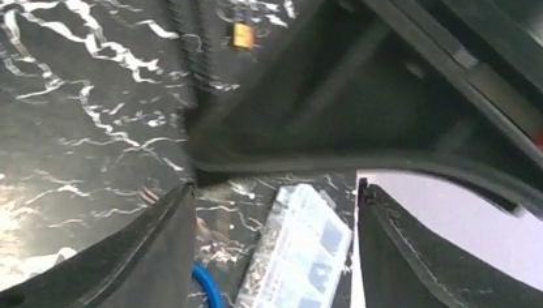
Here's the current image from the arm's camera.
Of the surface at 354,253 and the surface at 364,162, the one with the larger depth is the surface at 354,253.
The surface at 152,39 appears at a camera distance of 56 centimetres.
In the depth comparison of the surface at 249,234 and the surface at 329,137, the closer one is the surface at 329,137.
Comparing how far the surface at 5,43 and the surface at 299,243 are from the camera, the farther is the surface at 299,243.
